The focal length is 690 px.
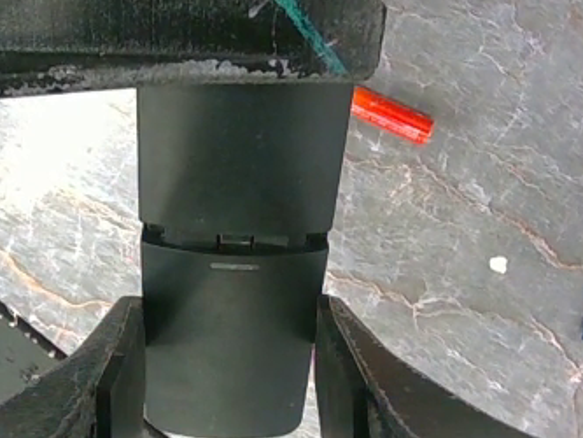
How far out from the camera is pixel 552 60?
252 millimetres

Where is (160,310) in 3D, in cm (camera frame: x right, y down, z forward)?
(-2.8, 1.9, 14.1)

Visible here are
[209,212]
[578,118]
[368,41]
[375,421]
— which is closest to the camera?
[375,421]

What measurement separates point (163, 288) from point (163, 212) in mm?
18

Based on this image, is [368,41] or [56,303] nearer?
[368,41]

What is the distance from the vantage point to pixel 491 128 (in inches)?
10.17

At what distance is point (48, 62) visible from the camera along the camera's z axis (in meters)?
0.097

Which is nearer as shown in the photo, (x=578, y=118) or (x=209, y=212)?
(x=209, y=212)

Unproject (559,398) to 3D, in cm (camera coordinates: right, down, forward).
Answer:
(10.7, 7.2, 28.0)

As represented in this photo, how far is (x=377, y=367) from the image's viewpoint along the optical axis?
10.4 centimetres

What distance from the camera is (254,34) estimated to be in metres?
0.102

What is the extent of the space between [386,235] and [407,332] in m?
0.041

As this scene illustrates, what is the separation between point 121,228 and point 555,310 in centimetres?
17.5

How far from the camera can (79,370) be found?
0.329 feet

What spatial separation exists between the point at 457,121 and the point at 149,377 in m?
0.160

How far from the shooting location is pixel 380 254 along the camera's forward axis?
271 millimetres

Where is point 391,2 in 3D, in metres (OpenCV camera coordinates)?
(0.036, -0.078, 0.251)

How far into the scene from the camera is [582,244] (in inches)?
10.46

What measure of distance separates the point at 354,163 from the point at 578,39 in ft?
0.294

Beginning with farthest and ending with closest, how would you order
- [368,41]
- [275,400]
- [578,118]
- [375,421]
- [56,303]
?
1. [56,303]
2. [578,118]
3. [275,400]
4. [368,41]
5. [375,421]

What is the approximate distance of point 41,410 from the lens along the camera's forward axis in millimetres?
85

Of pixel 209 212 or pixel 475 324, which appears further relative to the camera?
pixel 475 324

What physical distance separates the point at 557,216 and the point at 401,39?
3.48 inches
